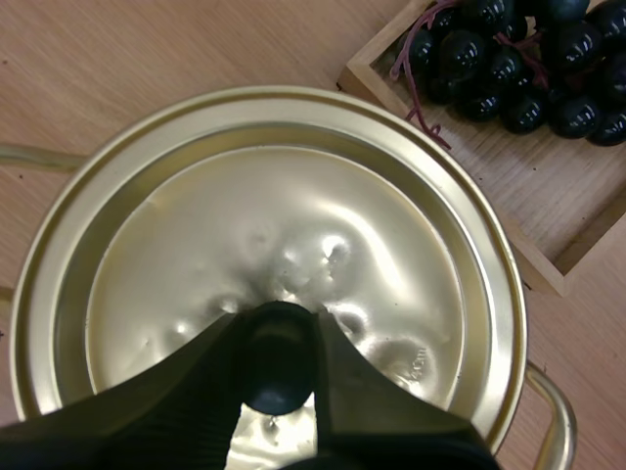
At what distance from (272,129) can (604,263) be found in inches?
8.34

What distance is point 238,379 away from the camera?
115 millimetres

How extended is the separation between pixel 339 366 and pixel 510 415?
88 mm

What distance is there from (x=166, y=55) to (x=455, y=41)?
5.43 inches

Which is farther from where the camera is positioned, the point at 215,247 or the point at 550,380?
the point at 550,380

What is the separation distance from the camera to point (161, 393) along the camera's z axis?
0.244ft

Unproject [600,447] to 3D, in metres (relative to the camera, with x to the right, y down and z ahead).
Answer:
(0.168, 0.128, 0.226)

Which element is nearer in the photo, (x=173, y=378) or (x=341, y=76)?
(x=173, y=378)

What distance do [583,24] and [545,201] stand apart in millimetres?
86

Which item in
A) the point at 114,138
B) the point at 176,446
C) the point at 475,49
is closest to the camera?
the point at 176,446

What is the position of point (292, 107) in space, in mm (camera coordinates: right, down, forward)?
(-9, -44, 131)

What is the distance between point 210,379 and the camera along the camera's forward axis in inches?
3.71

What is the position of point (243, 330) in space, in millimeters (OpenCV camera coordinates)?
(-25, 31, 123)

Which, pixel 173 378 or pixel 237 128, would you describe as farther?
pixel 237 128

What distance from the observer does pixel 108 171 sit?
0.418 feet

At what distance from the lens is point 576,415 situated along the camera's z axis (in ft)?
0.735

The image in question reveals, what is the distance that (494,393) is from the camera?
136 mm

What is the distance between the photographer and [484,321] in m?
0.137

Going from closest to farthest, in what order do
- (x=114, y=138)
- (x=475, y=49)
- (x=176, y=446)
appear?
(x=176, y=446) < (x=114, y=138) < (x=475, y=49)

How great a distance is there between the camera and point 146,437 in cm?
6.4

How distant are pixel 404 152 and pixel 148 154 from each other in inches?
3.48

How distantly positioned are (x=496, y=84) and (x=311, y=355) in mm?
141

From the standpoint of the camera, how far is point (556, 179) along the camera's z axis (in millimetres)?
207
